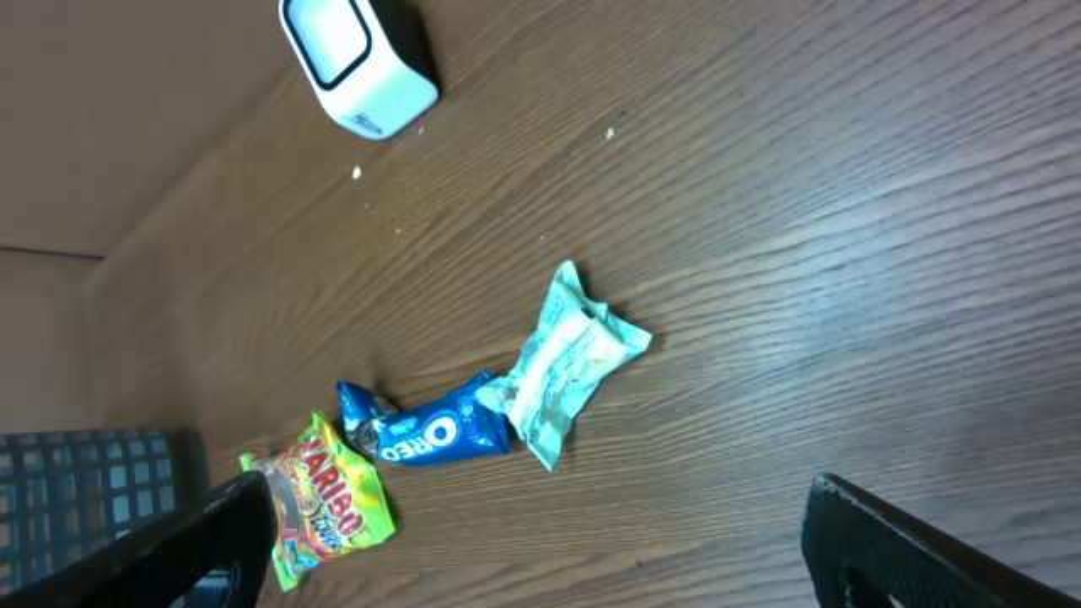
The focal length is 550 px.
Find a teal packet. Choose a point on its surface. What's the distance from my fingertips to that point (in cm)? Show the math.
Where the fingertips would meet: pixel (534, 502), depth ≈ 9.5 cm
Teal packet: pixel (583, 343), depth ≈ 33.9 cm
Forward = object depth - fingertip depth = 33.9 - 9.5 = 24.4 cm
Right of the fingertips ≈ 3.0 cm
Down from the fingertips ≈ -0.9 cm
Total distance = √(forward² + right² + down²) = √(24.4² + 3.0² + (-0.9)²) = 24.6 cm
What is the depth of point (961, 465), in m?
0.261
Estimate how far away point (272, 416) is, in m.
0.601
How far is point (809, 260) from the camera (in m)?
0.302
